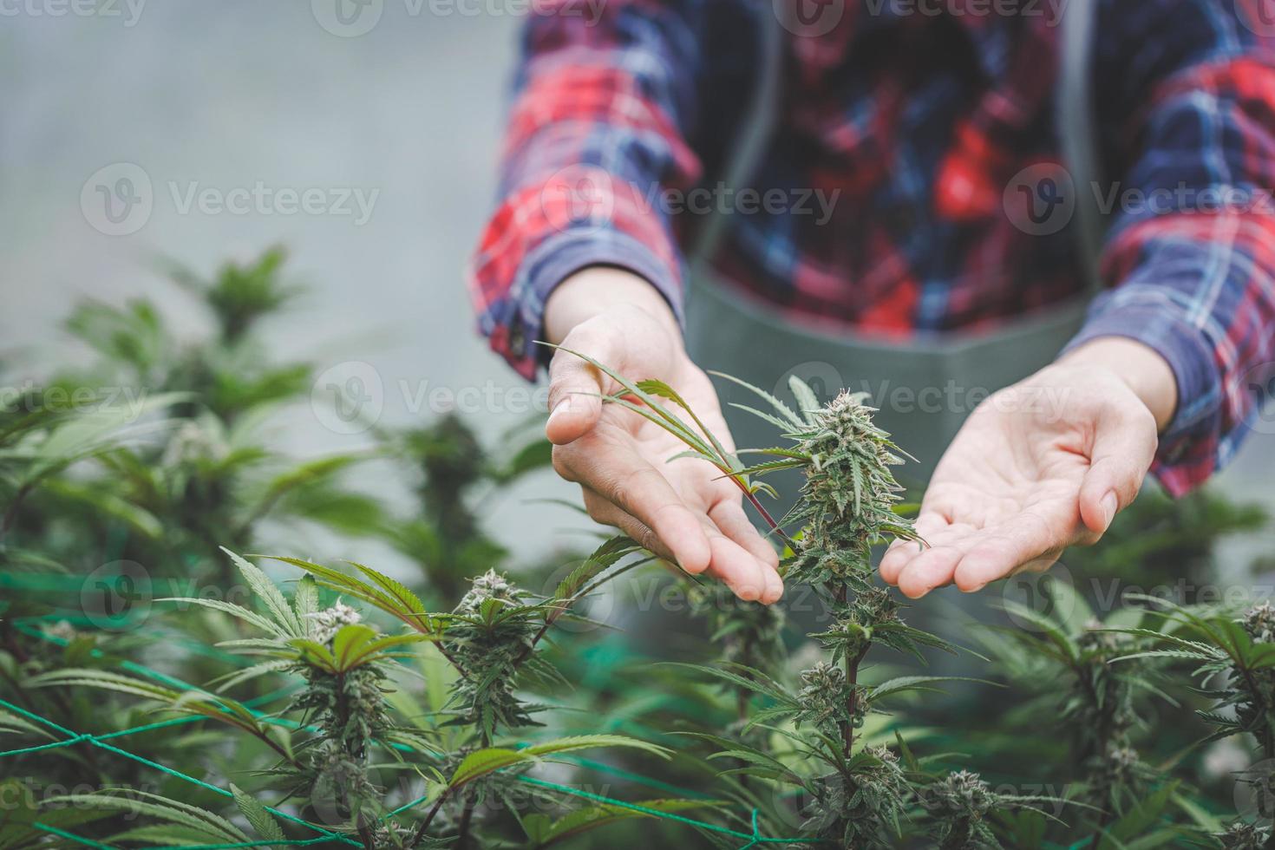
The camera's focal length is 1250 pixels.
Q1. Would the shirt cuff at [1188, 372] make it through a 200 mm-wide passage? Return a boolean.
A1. True

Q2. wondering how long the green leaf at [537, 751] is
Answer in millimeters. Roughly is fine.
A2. 84 mm

